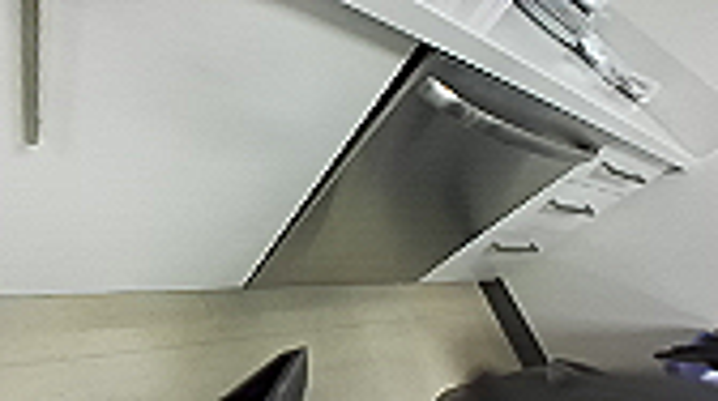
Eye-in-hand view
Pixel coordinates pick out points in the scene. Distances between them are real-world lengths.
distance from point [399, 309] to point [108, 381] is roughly eight hundred seventy-six millimetres
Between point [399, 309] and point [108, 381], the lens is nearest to point [108, 381].
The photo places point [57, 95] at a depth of four hundred fifty-five millimetres.
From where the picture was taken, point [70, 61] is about four hundred twenty-nine millimetres away.
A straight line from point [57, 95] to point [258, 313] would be seven hundred sixty-eight millimetres long.
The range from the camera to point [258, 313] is one thousand eighty-one millimetres.
